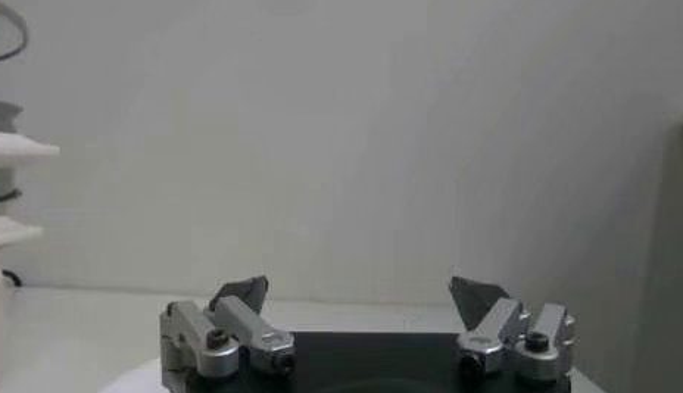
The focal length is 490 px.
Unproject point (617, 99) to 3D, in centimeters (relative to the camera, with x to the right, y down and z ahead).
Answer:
(37.9, -13.3, 66.4)

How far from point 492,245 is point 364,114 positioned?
0.252m

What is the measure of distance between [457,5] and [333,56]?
0.177m

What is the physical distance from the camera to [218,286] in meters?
0.656

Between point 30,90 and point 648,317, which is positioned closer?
point 30,90

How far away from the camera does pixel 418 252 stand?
668mm

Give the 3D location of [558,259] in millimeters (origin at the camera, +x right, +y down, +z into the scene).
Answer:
(303, 88, 685)

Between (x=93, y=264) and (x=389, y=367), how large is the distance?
60.0cm

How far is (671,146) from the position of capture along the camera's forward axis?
679 mm

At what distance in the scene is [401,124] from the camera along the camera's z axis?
2.121 feet

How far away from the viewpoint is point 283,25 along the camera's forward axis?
2.044 ft

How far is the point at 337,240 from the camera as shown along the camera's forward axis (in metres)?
0.658

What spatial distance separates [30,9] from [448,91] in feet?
1.802

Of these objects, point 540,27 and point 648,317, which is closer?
point 540,27

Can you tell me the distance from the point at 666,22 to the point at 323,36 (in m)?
0.471

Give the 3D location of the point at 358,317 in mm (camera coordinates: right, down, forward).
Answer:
(20, 146, 599)

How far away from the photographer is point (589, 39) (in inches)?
25.66

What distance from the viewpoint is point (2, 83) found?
0.612 m

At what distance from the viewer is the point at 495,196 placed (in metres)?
0.667

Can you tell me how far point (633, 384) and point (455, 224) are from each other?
0.361m
